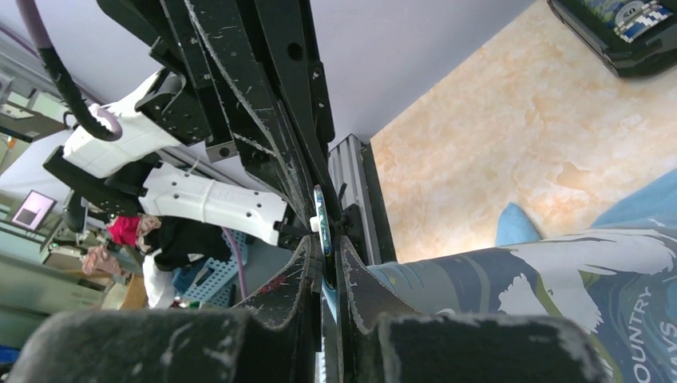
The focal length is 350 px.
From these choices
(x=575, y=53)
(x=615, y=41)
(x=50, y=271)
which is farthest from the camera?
(x=50, y=271)

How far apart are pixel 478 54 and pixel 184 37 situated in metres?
0.55

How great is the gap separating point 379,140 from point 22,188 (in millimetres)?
3731

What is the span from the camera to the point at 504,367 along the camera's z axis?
3.0 cm

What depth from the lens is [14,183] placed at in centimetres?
300.1

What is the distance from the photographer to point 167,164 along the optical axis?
483 mm

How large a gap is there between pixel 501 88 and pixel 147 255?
2.650 ft

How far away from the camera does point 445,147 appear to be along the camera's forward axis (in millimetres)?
545

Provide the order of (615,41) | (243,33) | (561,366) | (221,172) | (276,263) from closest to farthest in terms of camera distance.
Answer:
(561,366) → (243,33) → (615,41) → (276,263) → (221,172)

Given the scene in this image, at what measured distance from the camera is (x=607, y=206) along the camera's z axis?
337mm

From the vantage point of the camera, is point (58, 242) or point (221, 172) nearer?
point (221, 172)

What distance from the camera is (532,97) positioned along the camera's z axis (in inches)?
18.39

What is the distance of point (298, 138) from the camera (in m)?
0.15

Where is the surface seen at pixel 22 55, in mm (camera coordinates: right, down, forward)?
(-560, -245, 606)

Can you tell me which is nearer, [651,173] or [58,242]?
[651,173]

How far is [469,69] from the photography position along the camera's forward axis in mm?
593

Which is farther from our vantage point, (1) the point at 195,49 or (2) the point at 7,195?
(2) the point at 7,195

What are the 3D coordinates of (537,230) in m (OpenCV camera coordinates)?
(0.219, 0.041, 0.377)

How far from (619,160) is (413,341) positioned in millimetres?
427

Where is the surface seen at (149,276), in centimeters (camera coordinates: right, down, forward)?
(-43.5, 19.0, 78.9)

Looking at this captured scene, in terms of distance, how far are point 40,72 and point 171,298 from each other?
0.52 metres

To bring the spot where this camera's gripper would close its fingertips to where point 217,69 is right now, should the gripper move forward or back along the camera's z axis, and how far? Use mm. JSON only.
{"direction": "forward", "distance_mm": 21}

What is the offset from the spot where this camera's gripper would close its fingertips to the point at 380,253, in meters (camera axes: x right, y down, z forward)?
(0.070, 0.074, 0.403)

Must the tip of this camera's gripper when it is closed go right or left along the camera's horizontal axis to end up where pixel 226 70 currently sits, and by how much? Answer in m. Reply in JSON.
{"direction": "left", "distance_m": 0.047}

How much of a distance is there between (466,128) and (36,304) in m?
5.76

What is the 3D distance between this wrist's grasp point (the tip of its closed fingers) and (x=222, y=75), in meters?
0.10

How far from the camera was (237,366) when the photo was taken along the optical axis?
0.107 feet
